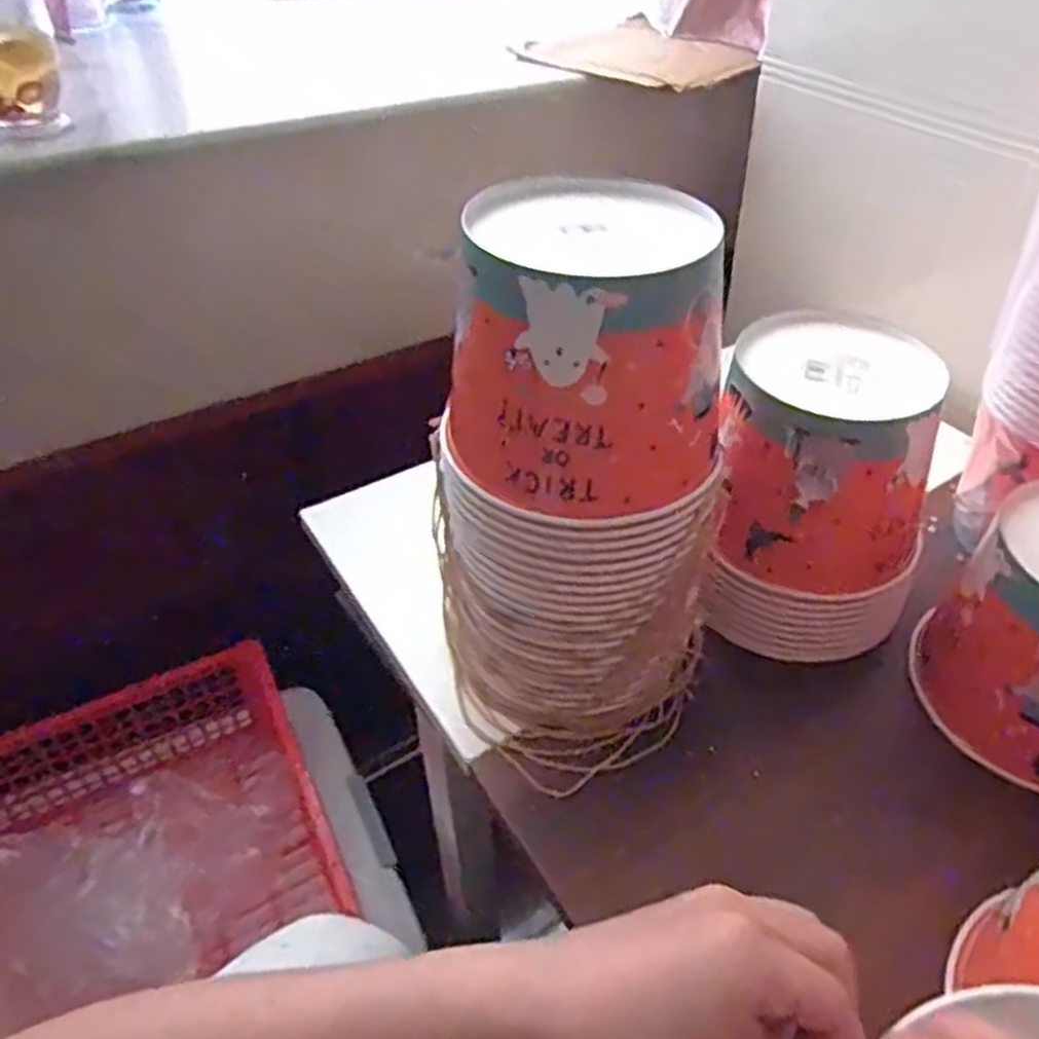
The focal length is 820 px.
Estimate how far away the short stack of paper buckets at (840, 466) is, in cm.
55.3
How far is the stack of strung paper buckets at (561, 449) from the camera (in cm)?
46.9
